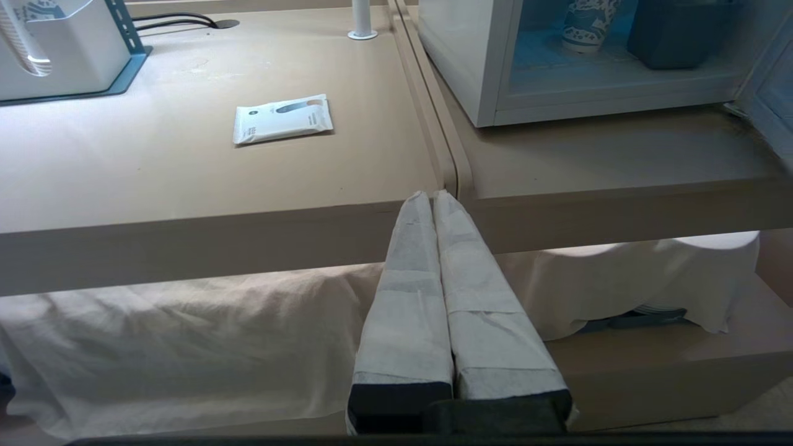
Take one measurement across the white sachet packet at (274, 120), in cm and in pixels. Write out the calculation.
Real size ≈ 12.3 cm
Edge pixels: (235, 126), (328, 112)
Apparent size = √((328 − 235)² + (126 − 112)²) = 94 px
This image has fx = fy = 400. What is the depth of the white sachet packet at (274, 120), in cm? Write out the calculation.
Depth = focal length × real size / apparent size = 400 × 12.3 / 94 = 52.3 cm
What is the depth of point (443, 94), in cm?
57.6
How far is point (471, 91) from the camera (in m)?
0.493
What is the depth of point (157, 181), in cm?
45.0
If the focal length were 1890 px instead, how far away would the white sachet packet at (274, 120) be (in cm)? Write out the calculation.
Depth = focal length × real size / apparent size = 1890 × 12.3 / 94 = 247.3 cm
